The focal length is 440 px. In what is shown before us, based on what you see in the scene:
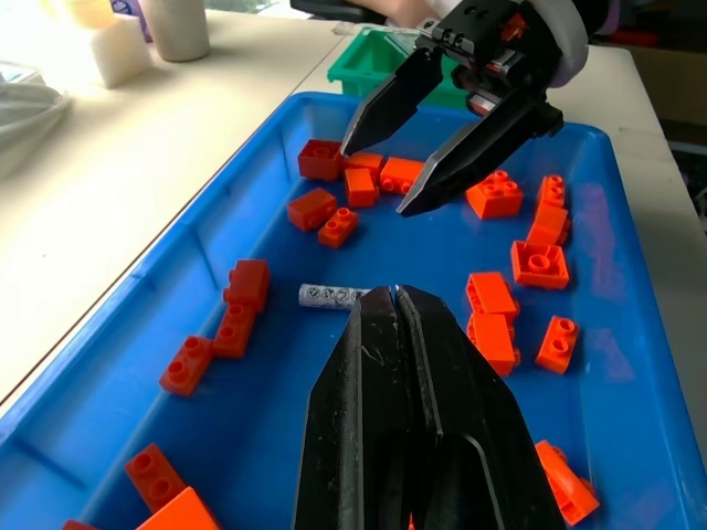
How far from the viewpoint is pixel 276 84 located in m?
0.486

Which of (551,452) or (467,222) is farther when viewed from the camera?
(467,222)

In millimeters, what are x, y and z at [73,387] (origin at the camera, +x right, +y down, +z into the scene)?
(-105, 44, 163)

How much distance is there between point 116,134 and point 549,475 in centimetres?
43.2

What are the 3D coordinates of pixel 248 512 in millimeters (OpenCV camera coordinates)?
(-42, 99, 176)

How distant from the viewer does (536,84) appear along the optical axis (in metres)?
0.188

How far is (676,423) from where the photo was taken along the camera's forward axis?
5.69 inches

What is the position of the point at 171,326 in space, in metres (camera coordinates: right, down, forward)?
(-0.088, 0.028, 0.214)

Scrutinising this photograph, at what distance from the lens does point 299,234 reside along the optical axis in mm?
295

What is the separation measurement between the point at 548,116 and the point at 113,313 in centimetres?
20.2

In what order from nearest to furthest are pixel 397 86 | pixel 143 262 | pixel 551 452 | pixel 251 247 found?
pixel 551 452
pixel 143 262
pixel 397 86
pixel 251 247

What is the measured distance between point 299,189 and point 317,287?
0.114 m

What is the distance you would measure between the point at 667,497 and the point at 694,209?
278mm

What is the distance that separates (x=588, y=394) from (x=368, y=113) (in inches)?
7.17

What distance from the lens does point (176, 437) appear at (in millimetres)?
198

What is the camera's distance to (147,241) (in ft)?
0.964

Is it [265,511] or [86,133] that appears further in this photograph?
[86,133]

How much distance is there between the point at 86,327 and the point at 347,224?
0.530 ft

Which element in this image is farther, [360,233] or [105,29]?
[105,29]

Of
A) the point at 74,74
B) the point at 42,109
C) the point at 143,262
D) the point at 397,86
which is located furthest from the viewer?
the point at 74,74

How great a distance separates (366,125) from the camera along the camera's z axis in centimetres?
24.8

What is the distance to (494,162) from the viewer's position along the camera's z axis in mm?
187

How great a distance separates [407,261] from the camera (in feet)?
0.905
